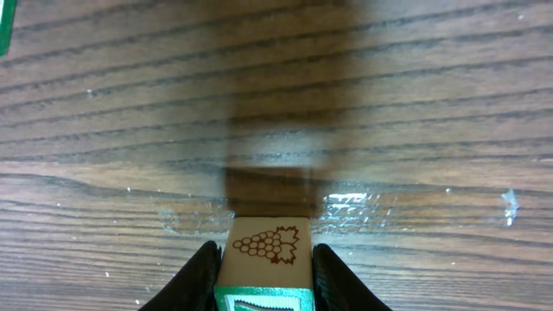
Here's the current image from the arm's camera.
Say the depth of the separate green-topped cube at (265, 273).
around 84 millimetres

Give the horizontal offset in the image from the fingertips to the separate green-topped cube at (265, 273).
2 millimetres left

